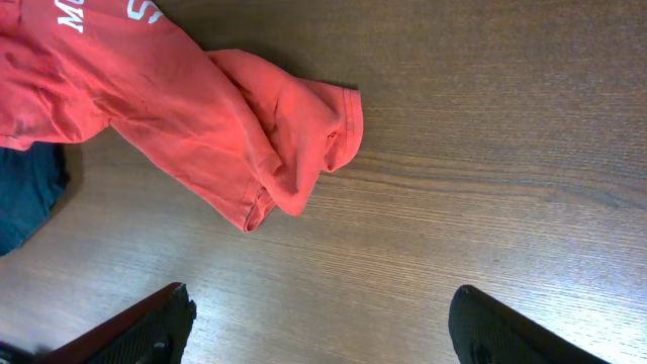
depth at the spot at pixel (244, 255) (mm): 359
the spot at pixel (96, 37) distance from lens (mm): 368
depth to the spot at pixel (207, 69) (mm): 322
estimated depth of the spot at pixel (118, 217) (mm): 420
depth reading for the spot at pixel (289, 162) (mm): 306
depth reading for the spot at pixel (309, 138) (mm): 288
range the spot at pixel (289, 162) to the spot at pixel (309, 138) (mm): 33
